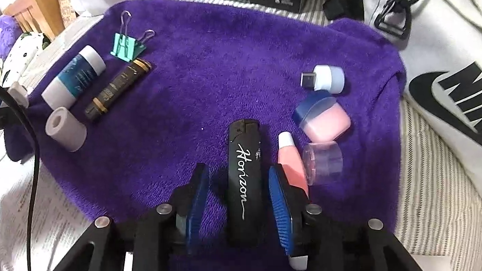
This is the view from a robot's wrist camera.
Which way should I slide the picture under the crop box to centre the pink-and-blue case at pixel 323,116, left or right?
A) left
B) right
A)
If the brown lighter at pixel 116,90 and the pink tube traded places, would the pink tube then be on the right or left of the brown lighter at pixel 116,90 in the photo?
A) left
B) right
A)
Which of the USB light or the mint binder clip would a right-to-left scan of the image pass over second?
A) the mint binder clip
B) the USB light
A)
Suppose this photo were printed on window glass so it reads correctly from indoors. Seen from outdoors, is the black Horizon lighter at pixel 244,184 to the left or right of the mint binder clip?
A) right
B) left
B)
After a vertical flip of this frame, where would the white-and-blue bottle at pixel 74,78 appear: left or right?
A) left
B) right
A)
